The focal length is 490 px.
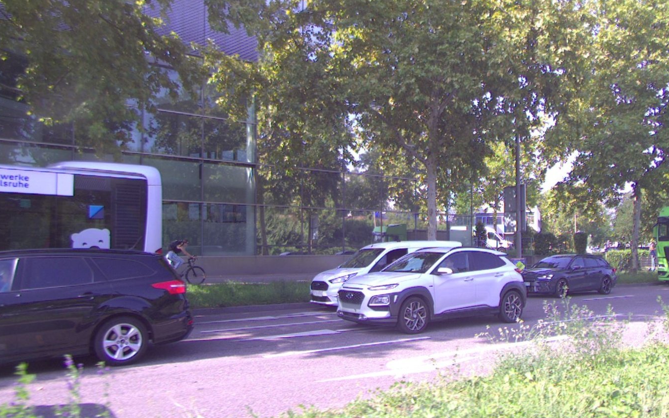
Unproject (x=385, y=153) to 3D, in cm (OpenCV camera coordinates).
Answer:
(240, -246, 2274)

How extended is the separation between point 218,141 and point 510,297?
1079 inches

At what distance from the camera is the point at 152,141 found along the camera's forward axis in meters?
28.8

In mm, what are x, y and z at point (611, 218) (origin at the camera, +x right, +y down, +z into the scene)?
(32082, 1084, 54564)

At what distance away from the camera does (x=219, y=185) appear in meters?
29.8

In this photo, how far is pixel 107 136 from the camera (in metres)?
14.8

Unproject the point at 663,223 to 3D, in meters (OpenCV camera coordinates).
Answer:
(16.08, 0.69, 22.87)

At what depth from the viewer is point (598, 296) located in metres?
14.7

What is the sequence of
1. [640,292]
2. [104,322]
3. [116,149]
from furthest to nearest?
1. [640,292]
2. [116,149]
3. [104,322]

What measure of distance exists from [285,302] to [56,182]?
6.51 metres

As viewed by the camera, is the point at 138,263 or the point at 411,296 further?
the point at 411,296

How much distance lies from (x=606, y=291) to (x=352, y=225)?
54.3 metres

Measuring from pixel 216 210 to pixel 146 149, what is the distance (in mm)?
15626

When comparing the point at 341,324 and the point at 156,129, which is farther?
the point at 156,129

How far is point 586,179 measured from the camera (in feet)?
82.0

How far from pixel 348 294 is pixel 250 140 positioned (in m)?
21.8

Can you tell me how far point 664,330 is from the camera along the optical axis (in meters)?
6.02

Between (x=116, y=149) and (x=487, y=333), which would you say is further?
(x=116, y=149)

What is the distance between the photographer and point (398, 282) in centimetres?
850

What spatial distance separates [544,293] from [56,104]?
641 inches

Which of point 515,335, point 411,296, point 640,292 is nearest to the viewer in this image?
point 515,335

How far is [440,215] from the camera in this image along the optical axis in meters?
38.0

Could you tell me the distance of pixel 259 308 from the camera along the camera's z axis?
42.6ft
